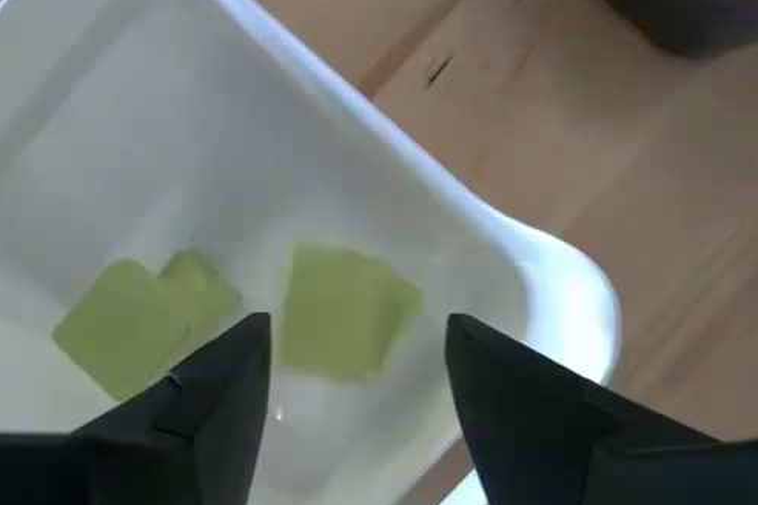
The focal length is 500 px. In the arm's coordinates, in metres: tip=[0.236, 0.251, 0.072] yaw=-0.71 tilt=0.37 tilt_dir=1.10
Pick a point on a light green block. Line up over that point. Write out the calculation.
Light green block: at (353, 302)
Where the gripper would land: (368, 312)
Offset right in the picture: about -0.005 m
Offset up in the picture: about 0.004 m
Picture right, in the arm's axes = (cos(yaw), sin(yaw)) = (cos(-0.71), sin(-0.71)) = (0.758, -0.652)
Picture up, in the arm's axes = (-sin(yaw), cos(yaw)) = (0.652, 0.758)
Move = offset right * picture right + offset up * picture up = -0.005 * (0.758, -0.652) + 0.004 * (0.652, 0.758) = (-0.001, 0.006) m
Goal = tip + move = (0.236, 0.251) + (-0.001, 0.006) = (0.235, 0.257) m
Length of the move = sqrt((-0.001)^2 + 0.006^2) = 0.006 m
Lined up already (within 0.02 m)? 0.006 < 0.02, so yes
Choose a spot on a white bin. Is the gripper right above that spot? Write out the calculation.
White bin: at (137, 130)
Where the gripper would land: (368, 312)
Offset right in the picture: about -0.088 m
Offset up in the picture: about 0.069 m
Picture right, in the arm's axes = (cos(yaw), sin(yaw)) = (cos(-0.71), sin(-0.71)) = (0.758, -0.652)
Picture up, in the arm's axes = (-sin(yaw), cos(yaw)) = (0.652, 0.758)
Move = offset right * picture right + offset up * picture up = -0.088 * (0.758, -0.652) + 0.069 * (0.652, 0.758) = (-0.022, 0.110) m
Goal = tip + move = (0.236, 0.251) + (-0.022, 0.110) = (0.214, 0.361) m
Length of the move = sqrt((-0.022)^2 + 0.110^2) = 0.112 m
Lined up (within 0.02 m)? 0.112 >= 0.02, so no
